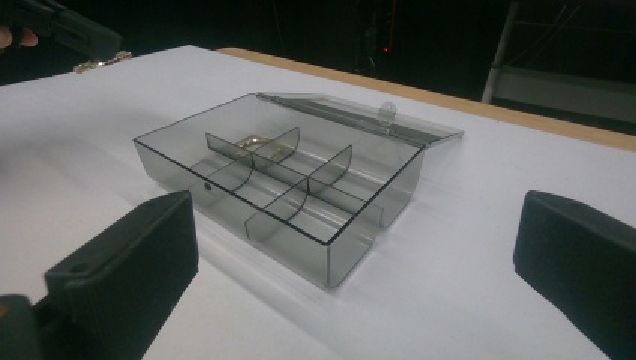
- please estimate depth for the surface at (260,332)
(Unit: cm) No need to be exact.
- 17 centimeters
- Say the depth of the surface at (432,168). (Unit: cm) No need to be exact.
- 29 centimeters
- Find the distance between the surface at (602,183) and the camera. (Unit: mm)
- 279 millimeters
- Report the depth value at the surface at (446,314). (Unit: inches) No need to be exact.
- 7 inches
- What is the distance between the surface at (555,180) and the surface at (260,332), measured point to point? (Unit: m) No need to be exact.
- 0.27 meters
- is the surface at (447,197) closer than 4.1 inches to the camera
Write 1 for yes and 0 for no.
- 0
